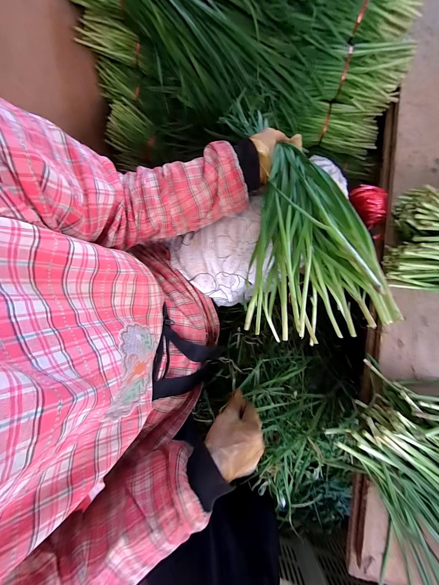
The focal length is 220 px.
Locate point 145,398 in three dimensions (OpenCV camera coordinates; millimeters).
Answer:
(-93, 133, 274)

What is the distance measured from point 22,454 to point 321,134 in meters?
0.692

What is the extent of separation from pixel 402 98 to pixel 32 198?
0.650 metres

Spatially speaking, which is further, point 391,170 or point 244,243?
point 391,170

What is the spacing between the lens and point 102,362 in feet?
0.635

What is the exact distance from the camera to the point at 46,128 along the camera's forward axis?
201 mm

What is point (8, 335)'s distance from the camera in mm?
143

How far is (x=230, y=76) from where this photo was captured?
44.1cm

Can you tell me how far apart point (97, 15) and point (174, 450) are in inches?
31.23

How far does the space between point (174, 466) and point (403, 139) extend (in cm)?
66.8

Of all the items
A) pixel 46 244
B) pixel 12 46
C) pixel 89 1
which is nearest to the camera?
pixel 46 244

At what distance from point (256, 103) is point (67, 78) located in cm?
40.4

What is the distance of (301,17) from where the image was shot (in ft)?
1.302

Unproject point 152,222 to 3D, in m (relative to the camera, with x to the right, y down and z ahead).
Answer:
(-0.093, -0.097, 0.304)

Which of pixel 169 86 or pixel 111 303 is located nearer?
pixel 111 303

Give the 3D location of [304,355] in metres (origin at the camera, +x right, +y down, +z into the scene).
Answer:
(0.216, 0.160, 0.557)

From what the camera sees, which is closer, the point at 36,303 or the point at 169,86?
the point at 36,303

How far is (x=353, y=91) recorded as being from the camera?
455 millimetres

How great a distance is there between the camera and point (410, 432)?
0.279 metres

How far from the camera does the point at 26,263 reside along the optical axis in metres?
0.167

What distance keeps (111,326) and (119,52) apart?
611 mm

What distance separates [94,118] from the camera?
0.540m

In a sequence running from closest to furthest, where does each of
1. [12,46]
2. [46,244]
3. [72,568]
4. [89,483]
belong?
[46,244]
[89,483]
[72,568]
[12,46]
